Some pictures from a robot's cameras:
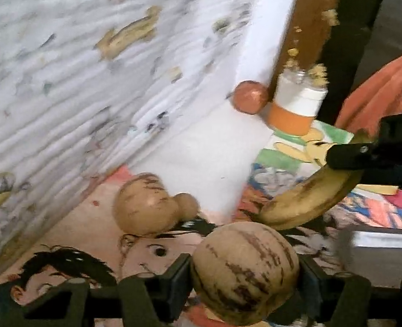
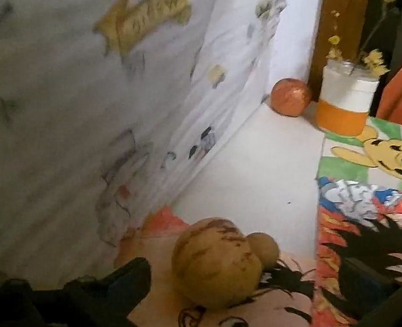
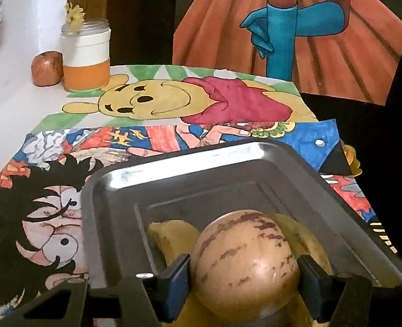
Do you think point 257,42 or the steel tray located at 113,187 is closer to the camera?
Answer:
steel tray located at 113,187
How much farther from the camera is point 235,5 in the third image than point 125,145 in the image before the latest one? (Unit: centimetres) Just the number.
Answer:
53.7
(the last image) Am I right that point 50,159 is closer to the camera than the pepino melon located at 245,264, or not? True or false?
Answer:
False
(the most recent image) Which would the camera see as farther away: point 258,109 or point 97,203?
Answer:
point 258,109
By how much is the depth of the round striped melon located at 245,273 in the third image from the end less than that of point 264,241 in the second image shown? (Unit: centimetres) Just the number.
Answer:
8.9
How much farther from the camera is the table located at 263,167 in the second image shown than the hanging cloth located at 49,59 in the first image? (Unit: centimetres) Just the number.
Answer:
18.4
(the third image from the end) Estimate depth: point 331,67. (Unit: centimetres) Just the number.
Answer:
73.9
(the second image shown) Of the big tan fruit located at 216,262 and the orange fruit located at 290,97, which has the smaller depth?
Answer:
big tan fruit
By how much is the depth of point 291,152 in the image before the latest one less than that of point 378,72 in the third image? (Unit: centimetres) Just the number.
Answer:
35.7
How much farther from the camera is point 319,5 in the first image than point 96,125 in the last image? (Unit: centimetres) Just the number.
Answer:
13.1
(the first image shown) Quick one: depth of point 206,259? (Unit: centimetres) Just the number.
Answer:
12.5
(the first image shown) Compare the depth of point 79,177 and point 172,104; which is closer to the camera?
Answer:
point 79,177
